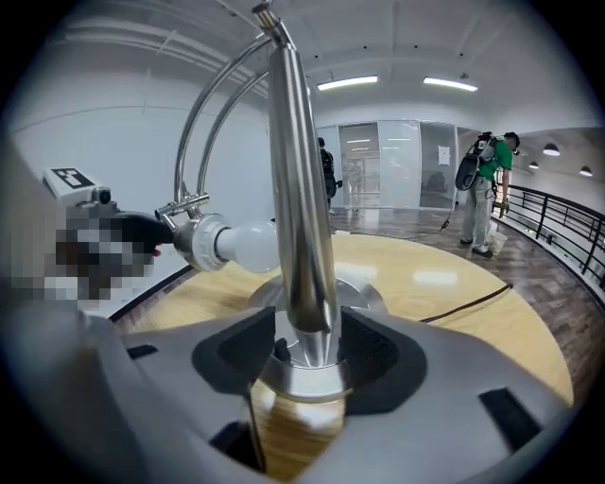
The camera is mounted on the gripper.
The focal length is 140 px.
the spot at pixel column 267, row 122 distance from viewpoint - 2.92 m.
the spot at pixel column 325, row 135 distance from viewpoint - 3.77 m.
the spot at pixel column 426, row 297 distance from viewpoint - 0.16 m.
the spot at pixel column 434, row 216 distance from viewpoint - 2.73 m.
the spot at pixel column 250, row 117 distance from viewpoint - 2.45 m.
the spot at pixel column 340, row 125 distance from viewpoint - 3.44 m.
